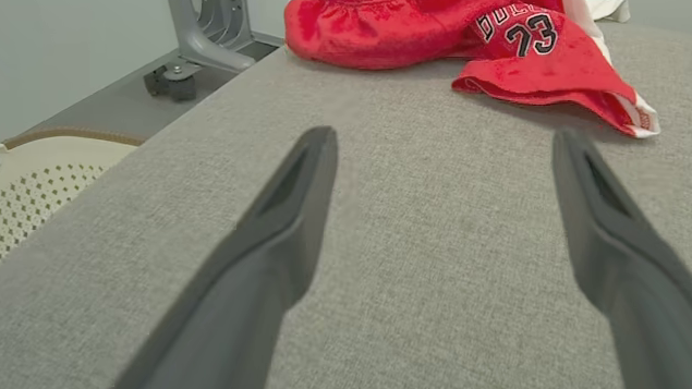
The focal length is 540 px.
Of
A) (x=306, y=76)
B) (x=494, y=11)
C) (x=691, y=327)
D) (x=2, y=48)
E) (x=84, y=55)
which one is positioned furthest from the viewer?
(x=84, y=55)

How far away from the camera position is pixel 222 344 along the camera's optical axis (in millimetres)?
69

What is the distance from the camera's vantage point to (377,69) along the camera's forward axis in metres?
0.381

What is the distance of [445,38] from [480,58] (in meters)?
0.034

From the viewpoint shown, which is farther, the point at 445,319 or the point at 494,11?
the point at 494,11

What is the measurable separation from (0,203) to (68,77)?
0.753 ft

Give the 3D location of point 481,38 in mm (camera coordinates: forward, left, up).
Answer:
(352, -95, 109)

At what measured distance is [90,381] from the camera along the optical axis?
237mm

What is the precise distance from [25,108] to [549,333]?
2.650 feet

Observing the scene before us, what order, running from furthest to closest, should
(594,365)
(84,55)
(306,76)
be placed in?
(84,55), (306,76), (594,365)

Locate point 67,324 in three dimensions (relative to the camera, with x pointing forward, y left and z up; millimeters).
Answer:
(256, 118, -54)

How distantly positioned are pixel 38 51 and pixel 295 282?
847 mm

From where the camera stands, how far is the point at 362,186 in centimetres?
28.9

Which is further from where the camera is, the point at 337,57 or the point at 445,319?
the point at 337,57

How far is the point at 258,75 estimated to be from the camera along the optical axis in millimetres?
403

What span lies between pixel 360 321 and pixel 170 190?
136mm

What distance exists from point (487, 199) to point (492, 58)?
13.2cm

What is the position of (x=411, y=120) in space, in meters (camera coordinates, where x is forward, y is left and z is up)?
(0.330, -0.042, 0.047)

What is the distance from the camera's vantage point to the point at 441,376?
0.216m

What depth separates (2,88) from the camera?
0.762 m

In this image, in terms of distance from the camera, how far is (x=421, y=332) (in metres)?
0.228

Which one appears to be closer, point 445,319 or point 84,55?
point 445,319

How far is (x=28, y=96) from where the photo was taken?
2.621ft
